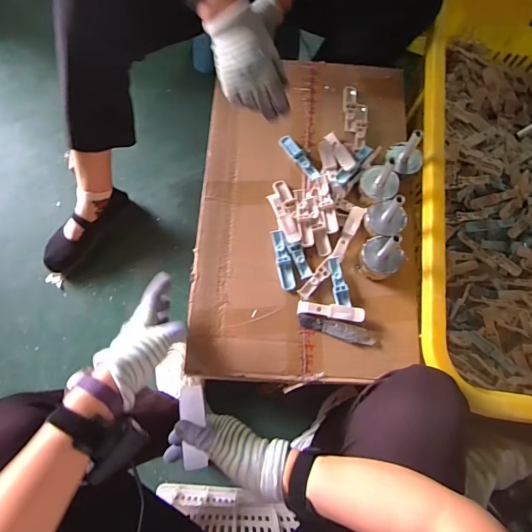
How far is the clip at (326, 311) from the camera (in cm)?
58.4
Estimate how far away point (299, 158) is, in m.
0.657
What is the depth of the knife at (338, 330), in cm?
58.7
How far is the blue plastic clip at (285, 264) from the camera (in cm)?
61.0
